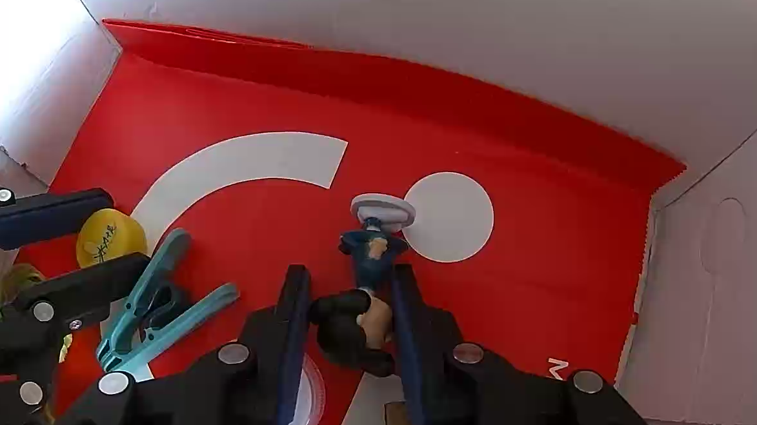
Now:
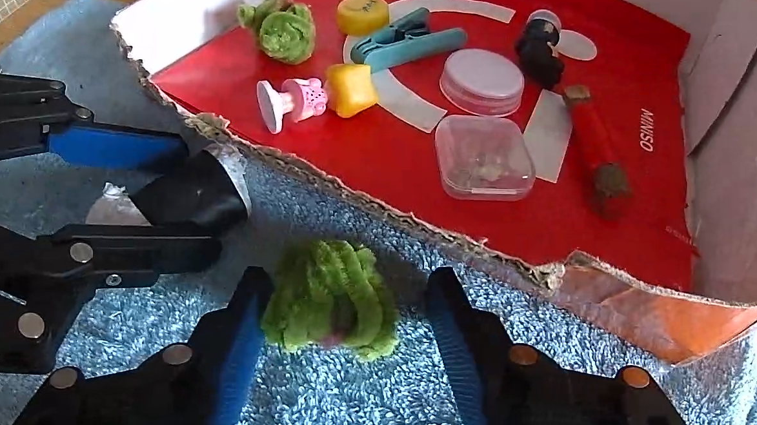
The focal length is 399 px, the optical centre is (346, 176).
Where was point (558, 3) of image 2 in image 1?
[429, 113]
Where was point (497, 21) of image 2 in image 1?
[313, 186]
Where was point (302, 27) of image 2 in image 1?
hidden
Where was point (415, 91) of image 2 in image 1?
hidden
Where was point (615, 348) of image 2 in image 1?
out of view
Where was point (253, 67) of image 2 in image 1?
hidden
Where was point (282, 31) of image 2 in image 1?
hidden
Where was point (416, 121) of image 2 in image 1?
out of view
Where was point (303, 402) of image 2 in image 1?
out of view
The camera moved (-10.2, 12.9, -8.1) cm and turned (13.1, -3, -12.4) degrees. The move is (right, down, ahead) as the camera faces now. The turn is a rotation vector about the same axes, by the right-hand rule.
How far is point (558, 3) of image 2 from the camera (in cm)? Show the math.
In image 1: (429, 113)
Lens distortion: too large to triangulate
Depth ≈ 21.7 cm
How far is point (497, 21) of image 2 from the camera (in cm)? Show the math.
In image 1: (313, 186)
Lens distortion: too large to triangulate
Depth ≈ 21.9 cm
